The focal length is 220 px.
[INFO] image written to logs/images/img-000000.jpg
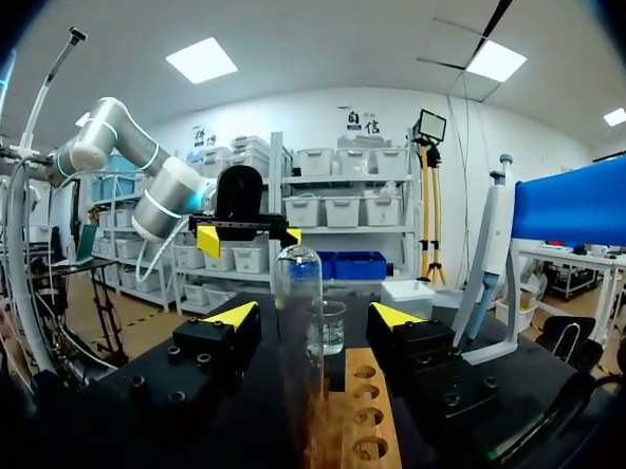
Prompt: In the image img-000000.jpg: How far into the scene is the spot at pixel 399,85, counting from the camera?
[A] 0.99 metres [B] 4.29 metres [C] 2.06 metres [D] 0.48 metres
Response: [C]

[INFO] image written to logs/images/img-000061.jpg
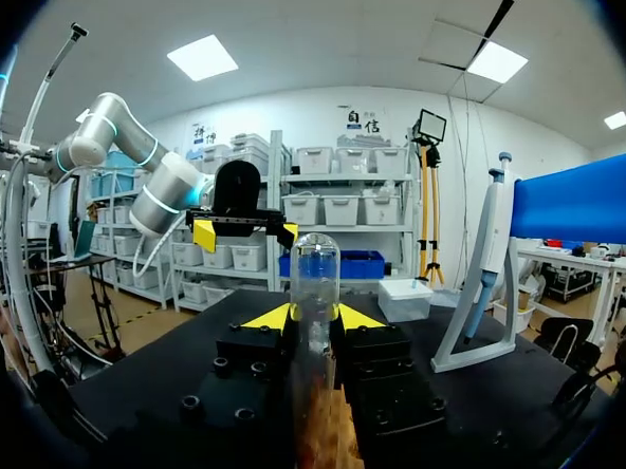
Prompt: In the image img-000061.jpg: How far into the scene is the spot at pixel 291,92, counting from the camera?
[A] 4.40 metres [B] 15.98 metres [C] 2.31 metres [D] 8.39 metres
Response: [C]

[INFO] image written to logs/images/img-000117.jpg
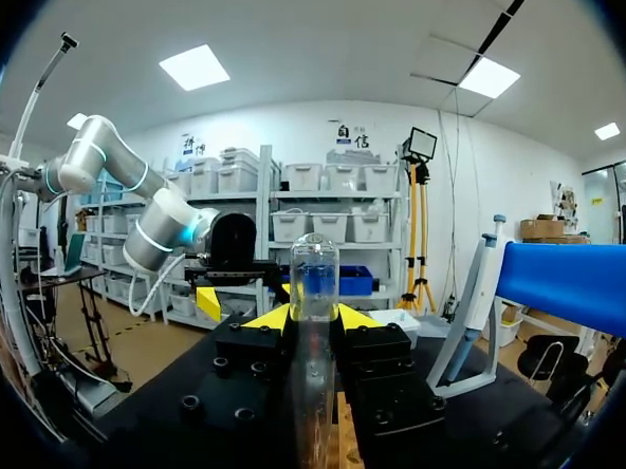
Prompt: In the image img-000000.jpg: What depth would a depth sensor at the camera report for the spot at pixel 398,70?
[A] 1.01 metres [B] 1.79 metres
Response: [B]

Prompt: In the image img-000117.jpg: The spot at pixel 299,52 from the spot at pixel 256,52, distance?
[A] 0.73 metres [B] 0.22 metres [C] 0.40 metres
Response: [C]

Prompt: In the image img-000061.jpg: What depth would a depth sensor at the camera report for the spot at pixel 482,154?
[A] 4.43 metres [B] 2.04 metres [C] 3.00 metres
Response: [B]

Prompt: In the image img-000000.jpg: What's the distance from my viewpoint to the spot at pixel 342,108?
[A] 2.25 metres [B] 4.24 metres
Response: [A]

